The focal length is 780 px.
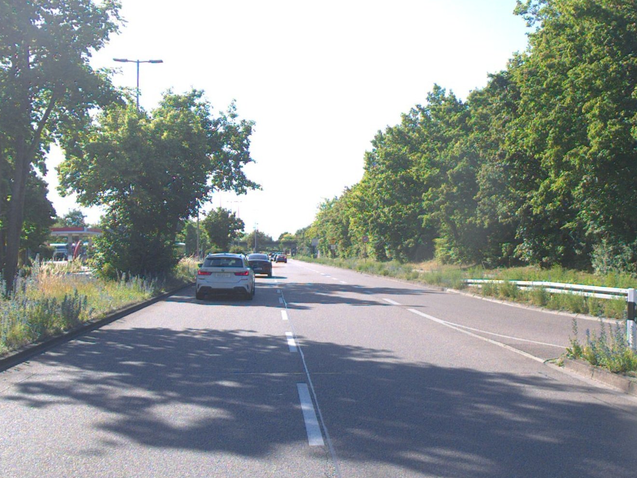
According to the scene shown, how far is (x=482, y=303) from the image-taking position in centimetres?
2545

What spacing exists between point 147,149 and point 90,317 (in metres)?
16.0

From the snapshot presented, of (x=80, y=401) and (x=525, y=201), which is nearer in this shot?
(x=80, y=401)

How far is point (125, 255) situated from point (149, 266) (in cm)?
104

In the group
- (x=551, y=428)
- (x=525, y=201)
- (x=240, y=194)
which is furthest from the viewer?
(x=240, y=194)

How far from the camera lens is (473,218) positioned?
145 feet

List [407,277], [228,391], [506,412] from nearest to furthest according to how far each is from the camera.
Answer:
1. [506,412]
2. [228,391]
3. [407,277]

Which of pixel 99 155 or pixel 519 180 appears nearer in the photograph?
pixel 99 155

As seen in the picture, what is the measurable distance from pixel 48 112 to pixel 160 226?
577 inches

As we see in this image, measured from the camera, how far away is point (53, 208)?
73.5 meters

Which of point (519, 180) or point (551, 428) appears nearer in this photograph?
point (551, 428)

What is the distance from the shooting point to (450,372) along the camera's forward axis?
32.9 ft

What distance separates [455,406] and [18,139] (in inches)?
537

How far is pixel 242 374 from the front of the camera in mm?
9823

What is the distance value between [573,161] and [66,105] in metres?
18.0

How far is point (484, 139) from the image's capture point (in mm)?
38721

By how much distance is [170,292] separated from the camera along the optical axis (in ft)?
89.9

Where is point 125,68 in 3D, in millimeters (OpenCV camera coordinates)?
(-4776, -4017, 19472)

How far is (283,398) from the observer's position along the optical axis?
8201 millimetres

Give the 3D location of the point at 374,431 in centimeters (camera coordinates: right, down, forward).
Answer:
(50, 162, 682)

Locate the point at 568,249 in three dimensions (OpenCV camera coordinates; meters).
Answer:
(11.26, 0.45, 34.62)

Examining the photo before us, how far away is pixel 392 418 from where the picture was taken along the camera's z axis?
23.7ft

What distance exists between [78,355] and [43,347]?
0.76 m
